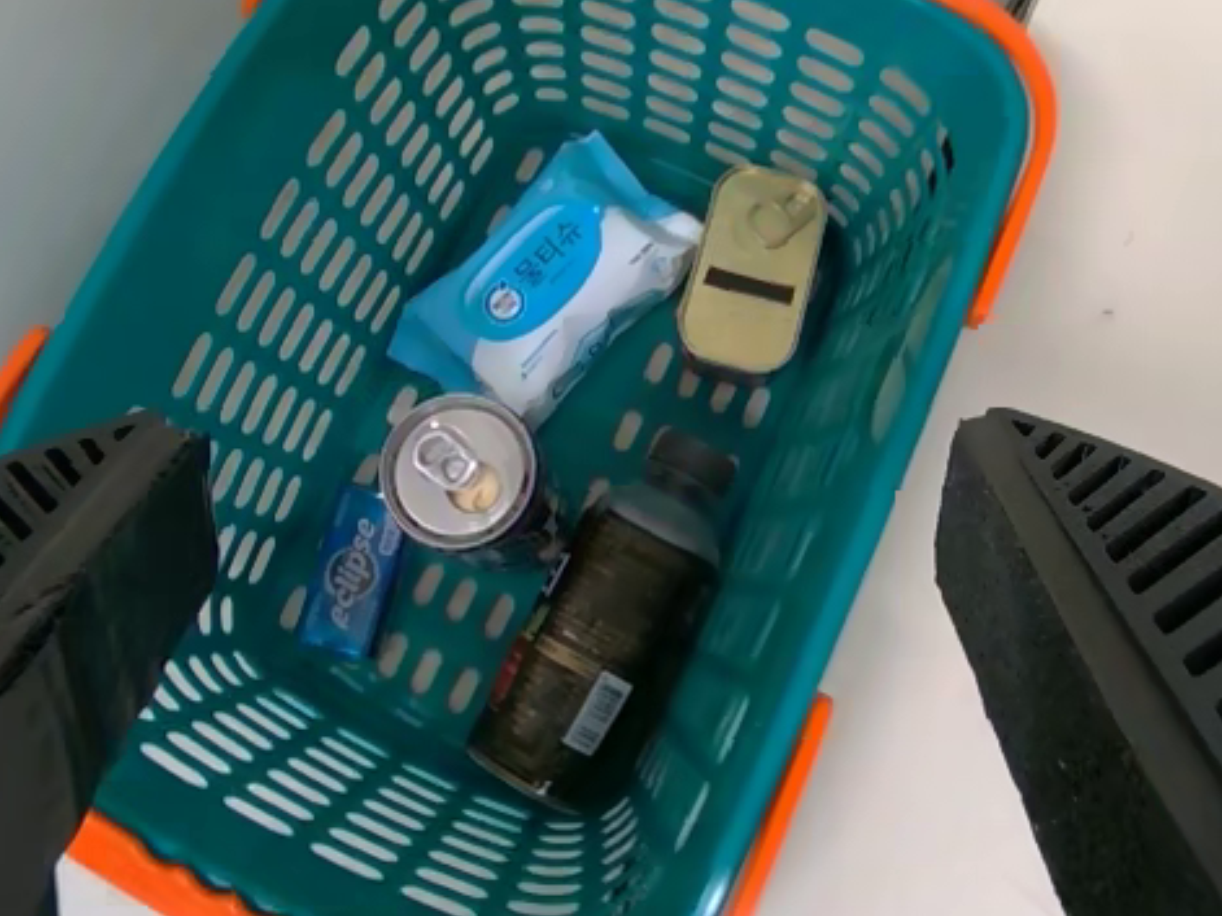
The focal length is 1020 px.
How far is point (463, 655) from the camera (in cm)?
47.6
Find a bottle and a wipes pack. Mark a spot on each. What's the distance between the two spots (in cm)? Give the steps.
Bottle: pixel (608, 639), depth ~ 41.6 cm
Wipes pack: pixel (546, 276), depth ~ 47.2 cm
Gap across the image ~ 15.6 cm
Depth gap = 47.2 - 41.6 = 5.6 cm
Straight-line distance = sqrt(gap across the image**2 + depth gap**2) = sqrt(15.6**2 + 5.6**2) = 16.6 cm
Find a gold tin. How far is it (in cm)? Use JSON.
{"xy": [751, 276], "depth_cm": 47.9}
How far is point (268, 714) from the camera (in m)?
0.418
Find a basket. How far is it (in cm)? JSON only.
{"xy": [182, 875], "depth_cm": 29.0}
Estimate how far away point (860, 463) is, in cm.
32.3
